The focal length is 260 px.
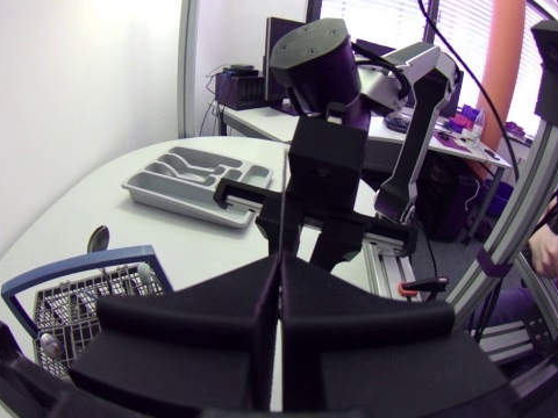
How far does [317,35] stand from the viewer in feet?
0.523

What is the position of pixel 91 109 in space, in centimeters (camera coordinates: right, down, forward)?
(-65.6, -32.9, 69.7)

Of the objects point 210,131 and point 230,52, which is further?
point 230,52

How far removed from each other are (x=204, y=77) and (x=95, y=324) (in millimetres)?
1667

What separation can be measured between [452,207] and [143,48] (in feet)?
6.712

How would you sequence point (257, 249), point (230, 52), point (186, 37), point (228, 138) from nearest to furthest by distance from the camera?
point (257, 249), point (186, 37), point (228, 138), point (230, 52)

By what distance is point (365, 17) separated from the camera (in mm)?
1888

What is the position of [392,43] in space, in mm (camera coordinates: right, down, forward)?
(1099, -1585, 2009)

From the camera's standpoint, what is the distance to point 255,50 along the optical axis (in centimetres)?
189.4

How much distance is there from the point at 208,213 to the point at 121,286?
0.296 m

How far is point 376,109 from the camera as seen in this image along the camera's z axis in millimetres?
219

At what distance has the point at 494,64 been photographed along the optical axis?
142.2cm

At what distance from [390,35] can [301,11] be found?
3.021 feet

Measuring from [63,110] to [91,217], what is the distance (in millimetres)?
363

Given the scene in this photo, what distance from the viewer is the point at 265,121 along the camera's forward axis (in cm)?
131.3

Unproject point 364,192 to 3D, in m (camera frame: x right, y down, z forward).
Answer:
(0.270, -0.051, 0.801)

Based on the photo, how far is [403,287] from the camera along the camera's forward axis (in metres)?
0.435

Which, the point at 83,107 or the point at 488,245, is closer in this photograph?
the point at 488,245

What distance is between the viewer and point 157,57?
0.999 metres

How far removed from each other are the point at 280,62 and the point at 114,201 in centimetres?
66.7

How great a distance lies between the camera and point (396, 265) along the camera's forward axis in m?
0.497

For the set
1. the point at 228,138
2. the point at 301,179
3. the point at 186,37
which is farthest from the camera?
the point at 228,138

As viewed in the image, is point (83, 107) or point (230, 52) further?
point (230, 52)
